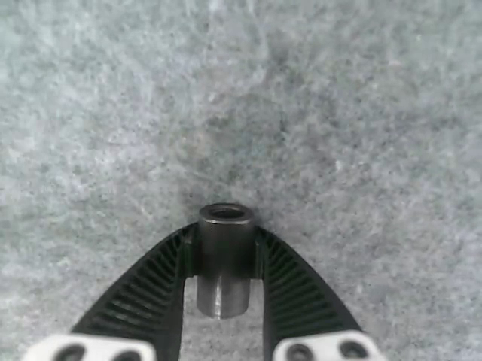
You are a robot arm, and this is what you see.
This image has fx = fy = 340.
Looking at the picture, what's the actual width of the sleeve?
0.019 metres
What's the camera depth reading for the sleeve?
0.108 metres
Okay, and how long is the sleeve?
0.038 metres
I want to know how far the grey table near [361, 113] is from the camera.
0.108 metres
